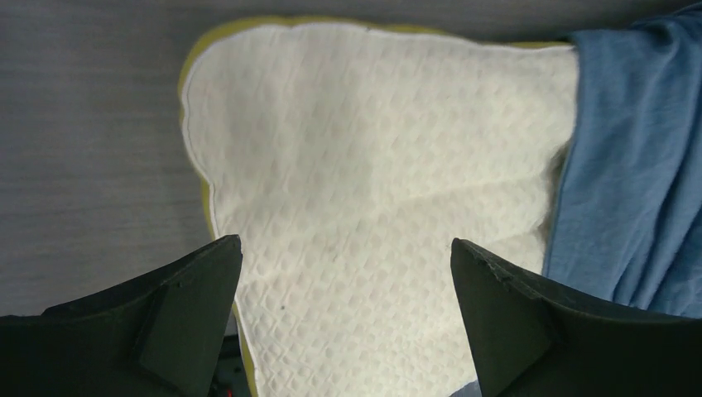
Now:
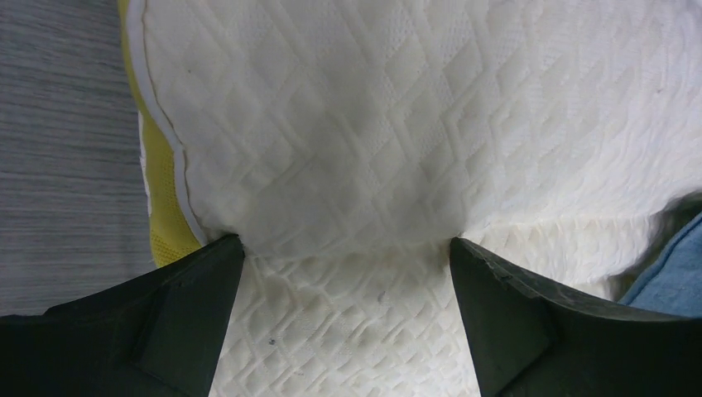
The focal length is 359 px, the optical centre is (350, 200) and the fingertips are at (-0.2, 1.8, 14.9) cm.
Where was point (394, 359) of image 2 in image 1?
[360, 296]
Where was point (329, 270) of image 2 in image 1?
[304, 248]
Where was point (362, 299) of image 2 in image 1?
[327, 262]
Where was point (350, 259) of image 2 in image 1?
[315, 237]
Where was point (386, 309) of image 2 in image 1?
[343, 265]
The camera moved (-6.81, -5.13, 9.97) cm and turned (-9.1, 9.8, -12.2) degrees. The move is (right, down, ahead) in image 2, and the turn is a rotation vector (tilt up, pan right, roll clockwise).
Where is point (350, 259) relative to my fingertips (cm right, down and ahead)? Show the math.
In image 1: (315, 237)
Lens distortion: small
Corrected for the turn = (315, 237) rotated by (9.1, -9.8, 12.2) degrees = (251, 165)
Parallax in x = 251 − 350 = -99 px
Pixels from centre = 251 − 350 = -99 px
Depth = (focal length × move right − pixels from centre × move ahead) / parallax = (359 × (-6.81) − (-99) × 9.97) / (-99) = (-2444.79 − (-987.03)) / (-99) = -1457.76 / (-99) = 14.7 cm
Right of the camera = (x − centre x) × depth / focal length = (350 − 350) × 14.7 / 359 = 0.0 cm
Down from the camera = (y − centre y) × depth / focal length = (259 − 200) × 14.7 / 359 = 2.4 cm
Offset = (right, down, depth) − fingertips = (0.0, 2.4, 14.7) − (-0.2, 1.8, 14.9) = (0.2, 0.6, -0.2) cm
Between the fingers? yes
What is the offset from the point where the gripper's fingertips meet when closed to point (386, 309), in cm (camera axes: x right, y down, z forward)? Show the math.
In image 1: (343, 265)
Lens distortion: small
Corrected for the turn = (343, 265) rotated by (9.1, -9.8, 12.2) degrees = (274, 199)
Parallax in x = 274 − 386 = -112 px
Pixels from centre = 274 − 350 = -76 px
Depth = (focal length × move right − pixels from centre × move ahead) / parallax = (359 × (-6.81) − (-76) × 9.97) / (-112) = (-2444.79 − (-757.72)) / (-112) = -1687.07 / (-112) = 15.1 cm
Right of the camera = (x − centre x) × depth / focal length = (386 − 350) × 15.1 / 359 = 1.5 cm
Down from the camera = (y − centre y) × depth / focal length = (309 − 200) × 15.1 / 359 = 4.6 cm
Offset = (right, down, depth) − fingertips = (1.5, 4.6, 15.1) − (-0.2, 1.8, 14.9) = (1.7, 2.8, 0.2) cm
Between the fingers? no
